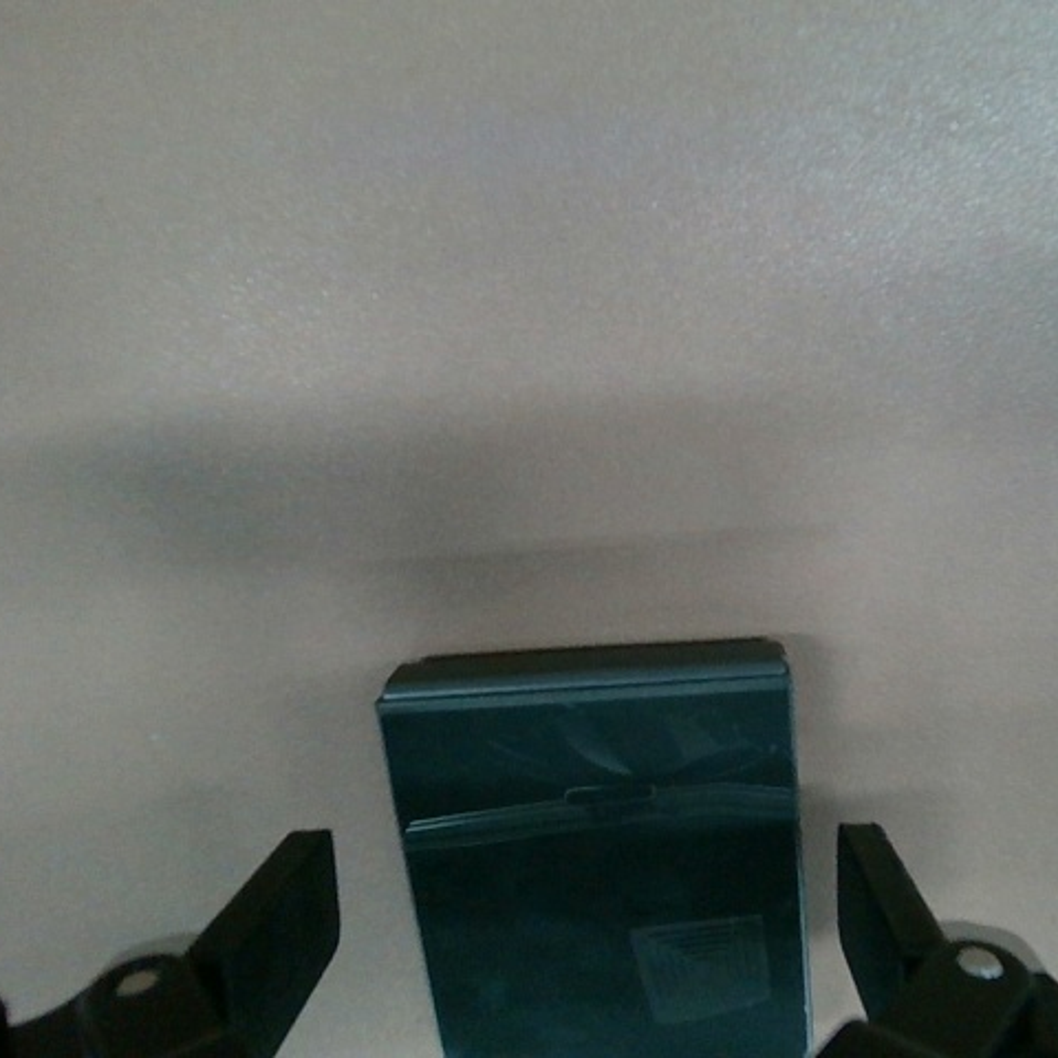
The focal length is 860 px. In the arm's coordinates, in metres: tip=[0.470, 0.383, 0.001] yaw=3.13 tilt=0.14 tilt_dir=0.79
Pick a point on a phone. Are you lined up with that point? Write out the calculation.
Phone: at (596, 860)
Spot straight below the gripper: (588, 842)
Offset right in the picture ≈ 0.004 m
Offset up in the picture ≈ 0.007 m (measured in the arm's xy plane; from this camera angle, the point appears below the landing spot)
Picture right, in the arm's axes = (cos(yaw), sin(yaw)) = (cos(3.13), sin(3.13)) = (-1.000, 0.012)
Picture up, in the arm's axes = (-sin(yaw), cos(yaw)) = (-0.012, -1.000)
Move = offset right · picture right + offset up · picture up = 0.004 · (-1.000, 0.012) + 0.007 · (-0.012, -1.000) = (-0.004, -0.007) m
New position = tip + move = (0.470, 0.383) + (-0.004, -0.007) = (0.466, 0.376) m
Distance to move = √((-0.004)² + (-0.007)²) = 0.008 m
Lined up (within 0.02 m)? 0.008 < 0.02, so yes
